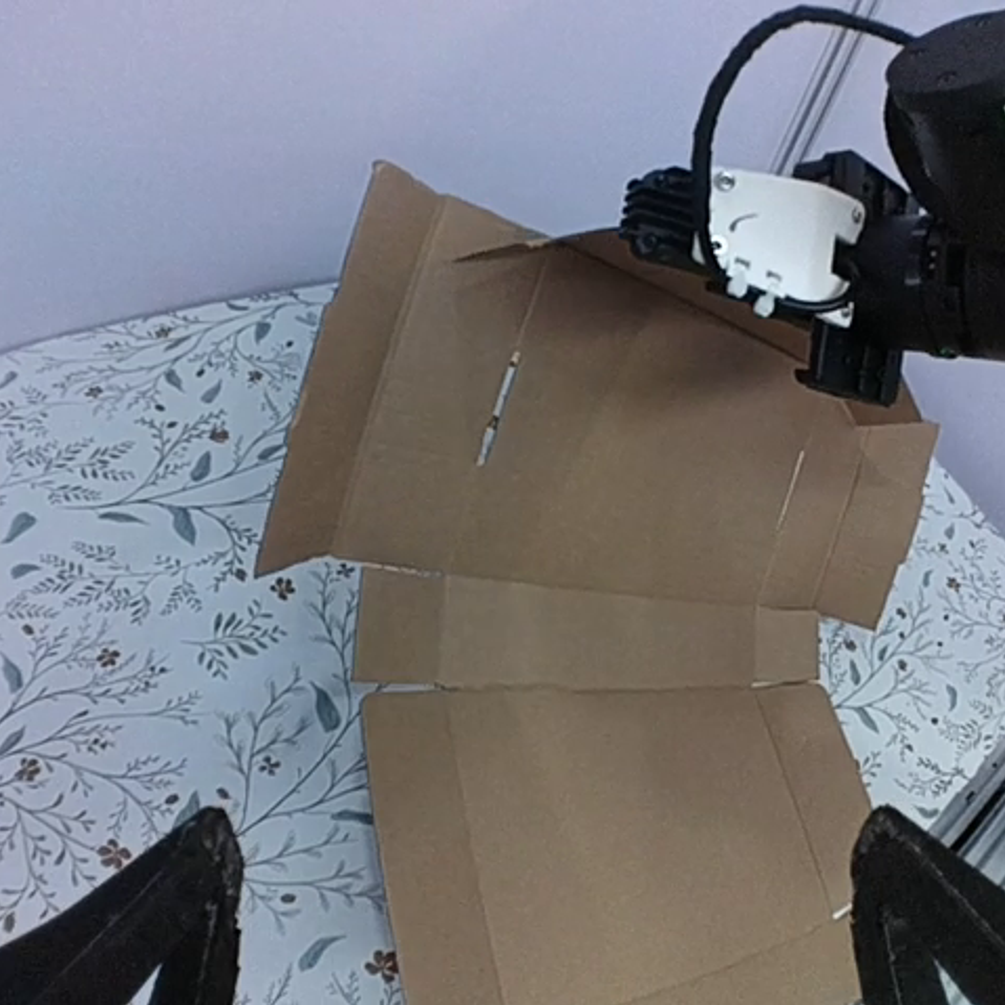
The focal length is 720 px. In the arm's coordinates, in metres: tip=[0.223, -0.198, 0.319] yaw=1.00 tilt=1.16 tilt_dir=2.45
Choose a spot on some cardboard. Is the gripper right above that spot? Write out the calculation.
Cardboard: pixel (619, 823)
Going straight down, the gripper lands at: (387, 961)
Offset right in the picture: about 0.129 m
Offset up in the picture: about 0.088 m
Picture right, in the arm's axes = (cos(yaw), sin(yaw)) = (cos(1.00), sin(1.00)) = (0.540, 0.841)
Picture up, in the arm's axes = (-sin(yaw), cos(yaw)) = (-0.841, 0.540)
Move = offset right * picture right + offset up * picture up = 0.129 * (0.540, 0.841) + 0.088 * (-0.841, 0.540) = (-0.004, 0.156) m
New position = tip + move = (0.223, -0.198) + (-0.004, 0.156) = (0.219, -0.042) m
Distance to move = sqrt((-0.004)^2 + 0.156^2) = 0.156 m
Lined up (within 0.02 m)? 0.156 >= 0.02, so no
